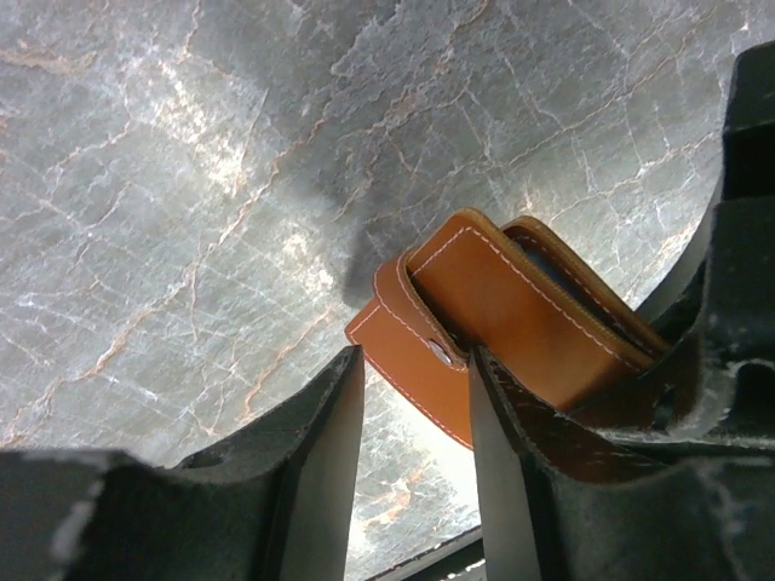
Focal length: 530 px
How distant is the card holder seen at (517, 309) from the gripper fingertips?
3.9 cm
